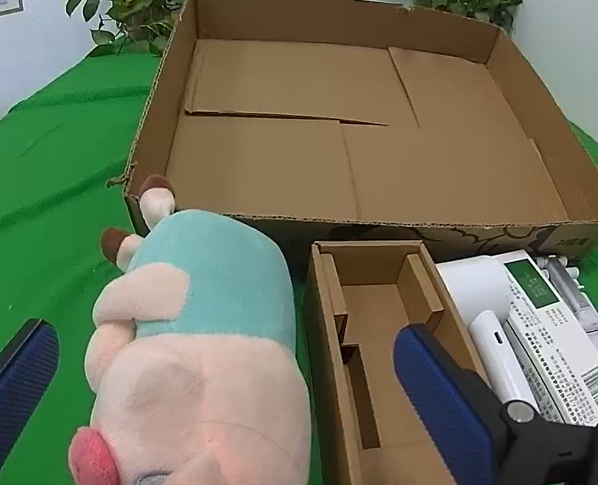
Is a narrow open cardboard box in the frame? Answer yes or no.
Yes.

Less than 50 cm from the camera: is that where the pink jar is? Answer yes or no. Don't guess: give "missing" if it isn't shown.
missing

